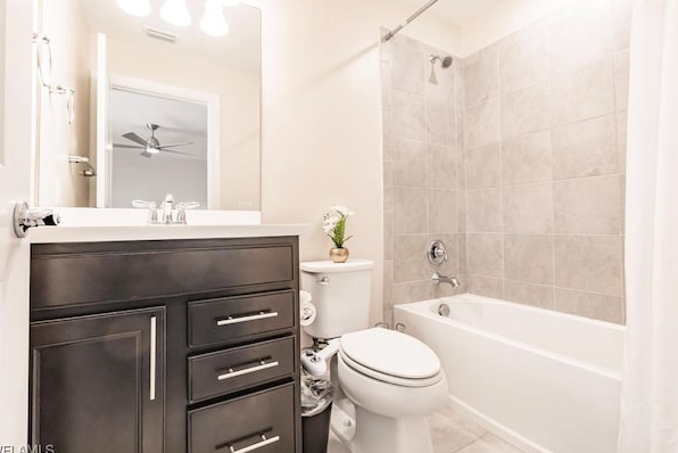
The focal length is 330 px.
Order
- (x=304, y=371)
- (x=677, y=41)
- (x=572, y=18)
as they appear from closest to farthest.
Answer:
(x=677, y=41)
(x=304, y=371)
(x=572, y=18)

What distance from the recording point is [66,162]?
1226 mm

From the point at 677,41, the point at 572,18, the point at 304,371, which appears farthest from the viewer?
the point at 572,18

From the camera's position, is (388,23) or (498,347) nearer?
(498,347)

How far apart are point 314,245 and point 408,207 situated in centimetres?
71

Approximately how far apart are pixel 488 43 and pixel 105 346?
2641mm

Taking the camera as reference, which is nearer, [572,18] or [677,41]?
[677,41]

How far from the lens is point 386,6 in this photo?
82.8 inches

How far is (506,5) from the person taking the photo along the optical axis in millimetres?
2148

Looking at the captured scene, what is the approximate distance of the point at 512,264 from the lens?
7.02 feet

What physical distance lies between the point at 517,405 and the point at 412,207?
3.88ft

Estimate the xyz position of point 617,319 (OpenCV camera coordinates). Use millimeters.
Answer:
(1386, 461, 1667)

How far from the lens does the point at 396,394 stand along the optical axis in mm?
1169

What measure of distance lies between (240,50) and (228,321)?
1.33m

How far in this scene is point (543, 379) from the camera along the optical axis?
137 cm

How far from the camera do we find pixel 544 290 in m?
1.97

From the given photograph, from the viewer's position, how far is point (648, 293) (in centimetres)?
108

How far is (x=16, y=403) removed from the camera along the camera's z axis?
0.56 meters

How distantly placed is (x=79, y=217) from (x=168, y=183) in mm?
347

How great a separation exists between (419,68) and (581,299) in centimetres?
170

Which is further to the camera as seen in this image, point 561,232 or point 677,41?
point 561,232

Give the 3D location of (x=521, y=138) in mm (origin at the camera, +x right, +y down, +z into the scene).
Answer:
(1137, -550, 2068)

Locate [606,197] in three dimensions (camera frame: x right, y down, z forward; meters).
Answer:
(1.36, -0.15, 1.69)
